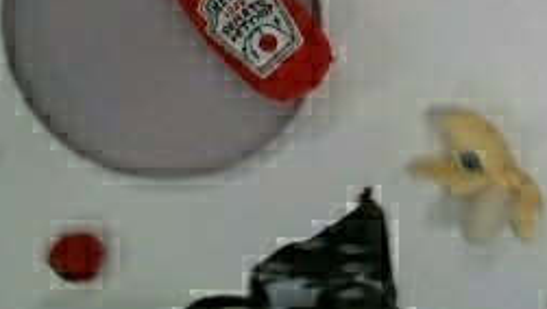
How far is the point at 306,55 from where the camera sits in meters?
0.475

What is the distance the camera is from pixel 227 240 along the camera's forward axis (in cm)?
55.5

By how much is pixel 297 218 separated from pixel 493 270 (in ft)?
0.537

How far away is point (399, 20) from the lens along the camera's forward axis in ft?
1.771

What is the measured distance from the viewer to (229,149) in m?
0.550

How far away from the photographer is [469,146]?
528 millimetres

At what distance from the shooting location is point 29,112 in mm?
562

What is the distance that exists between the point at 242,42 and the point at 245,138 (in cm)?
9.9

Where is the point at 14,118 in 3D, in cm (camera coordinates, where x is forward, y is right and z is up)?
(57.4, -20.9, 3.0)

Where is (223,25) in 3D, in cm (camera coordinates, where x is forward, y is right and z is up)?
(47.6, -3.5, 9.2)

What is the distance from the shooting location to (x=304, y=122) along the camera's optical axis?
0.549 m

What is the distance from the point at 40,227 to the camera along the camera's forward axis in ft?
1.866

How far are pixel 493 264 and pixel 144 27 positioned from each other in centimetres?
34.3

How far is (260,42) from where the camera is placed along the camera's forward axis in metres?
0.473

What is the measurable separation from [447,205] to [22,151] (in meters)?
0.346

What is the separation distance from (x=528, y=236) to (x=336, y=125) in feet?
0.586

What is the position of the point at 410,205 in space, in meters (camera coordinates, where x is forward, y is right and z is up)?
(0.539, 0.111, -0.042)

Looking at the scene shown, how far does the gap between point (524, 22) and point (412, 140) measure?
0.133 meters
